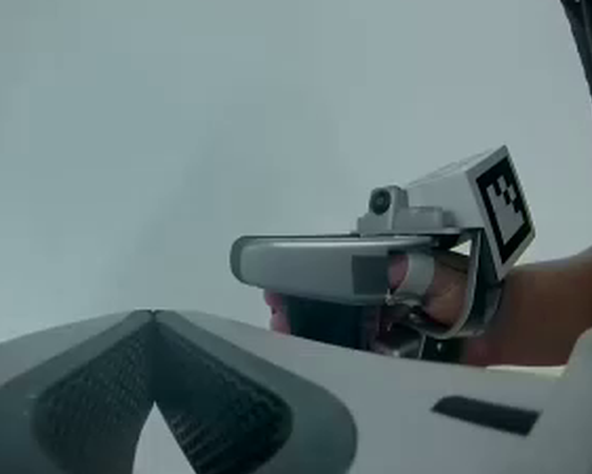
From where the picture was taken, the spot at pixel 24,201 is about 64.4 cm away.
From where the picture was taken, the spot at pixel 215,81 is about 67.6 cm away.
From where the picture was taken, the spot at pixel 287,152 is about 70.3 cm away.
